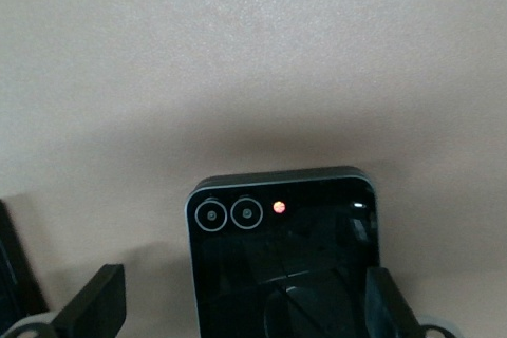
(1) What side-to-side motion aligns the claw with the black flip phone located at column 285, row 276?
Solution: My estimate is 15 mm to the right.
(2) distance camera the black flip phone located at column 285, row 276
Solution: The depth is 152 mm.
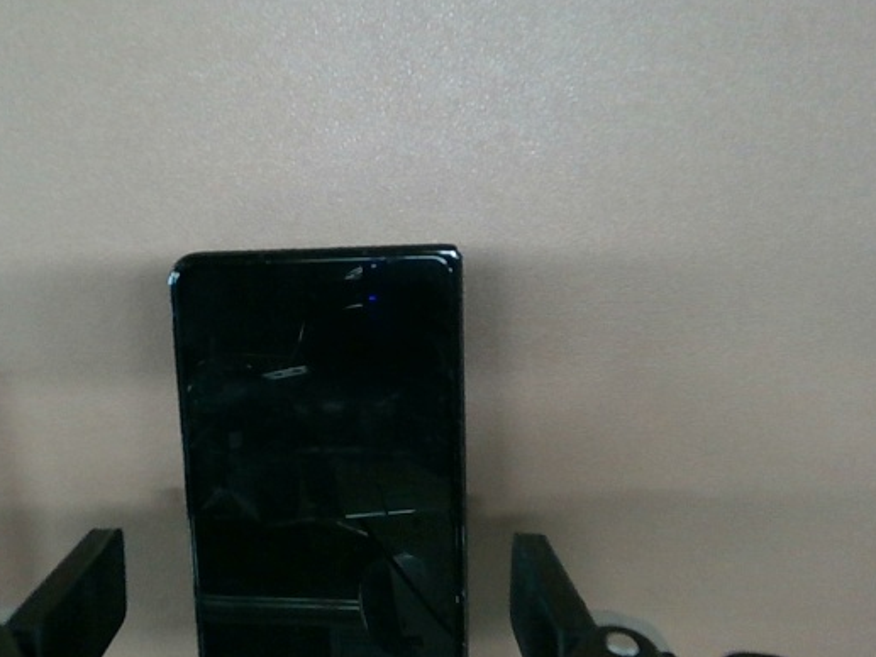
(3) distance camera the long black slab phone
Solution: The depth is 160 mm.
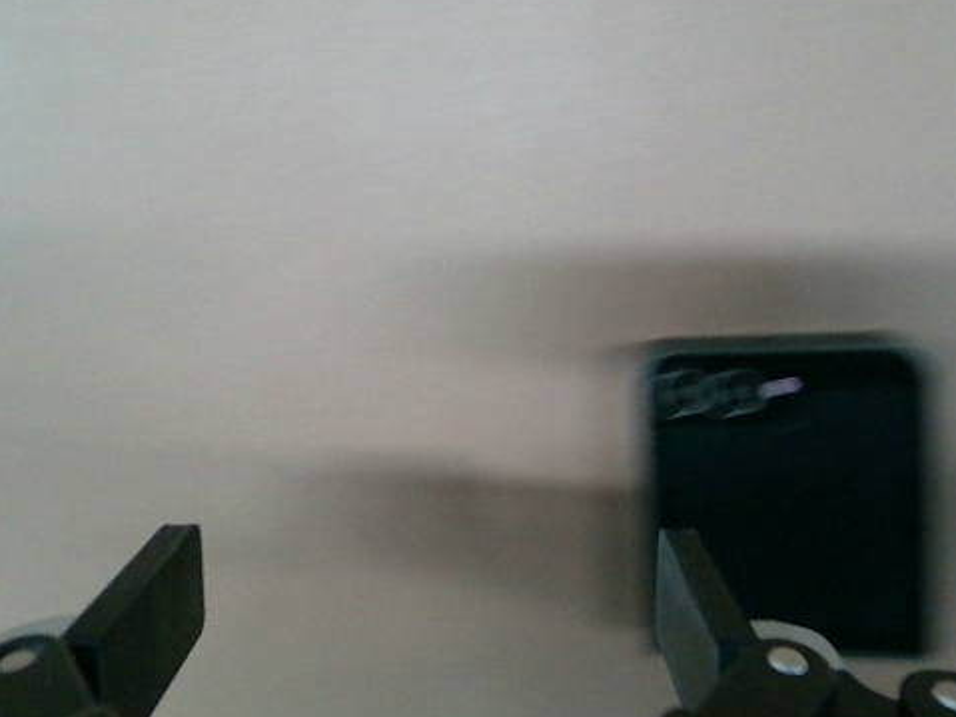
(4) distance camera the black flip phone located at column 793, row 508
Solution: The depth is 186 mm.
